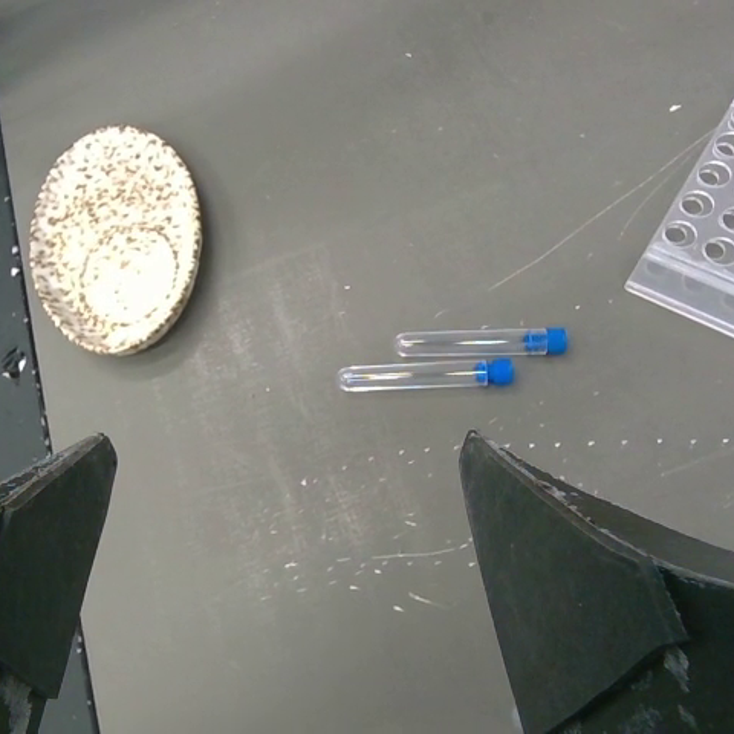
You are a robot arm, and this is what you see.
If someone looks at this photo as it is, which side, right or left, should they search for the wider test tube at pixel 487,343?
=> right
If the gripper's shell got scuffed by the wider test tube, which side, left or right in the camera's view, would the scuff least likely be on?
=> left
Suppose the picture is rotated 270 degrees clockwise. Is the round speckled plate at pixel 115,236 then in the top or bottom half?
=> bottom
